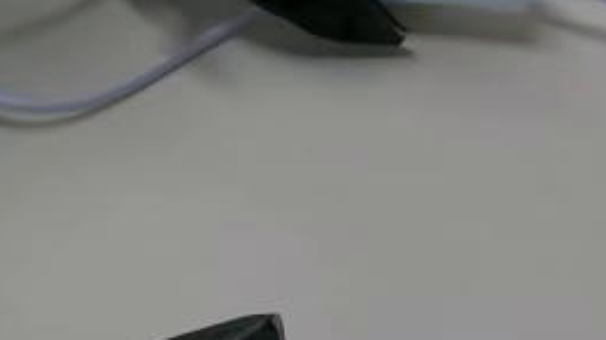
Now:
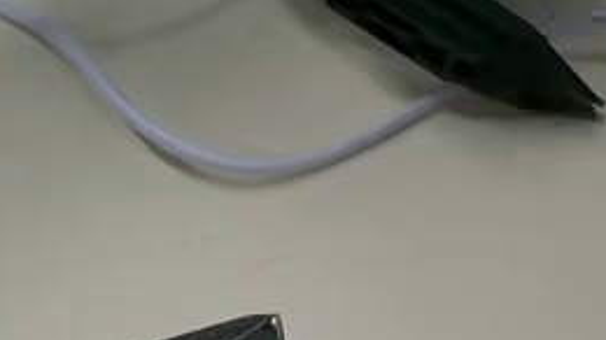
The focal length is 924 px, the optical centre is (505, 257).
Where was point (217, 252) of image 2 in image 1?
[134, 236]
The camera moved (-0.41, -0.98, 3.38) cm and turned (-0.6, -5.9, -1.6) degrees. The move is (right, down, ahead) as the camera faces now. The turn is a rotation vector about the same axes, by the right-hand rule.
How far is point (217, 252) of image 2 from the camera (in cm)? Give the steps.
Same point in image 1: (134, 236)
Lens distortion: small
Corrected for the turn = (134, 236) rotated by (0.6, 5.9, 1.6) degrees = (241, 219)
Shift in y = 219 − 252 = -33 px
Pixels from centre = 219 − 257 = -38 px
Depth = (focal length × move down − pixels from centre × move ahead) / shift = (924 × (-0.98) − (-38) × 3.38) / (-33) = (-905.52 − (-128.44)) / (-33) = -777.08 / (-33) = 23.5 cm
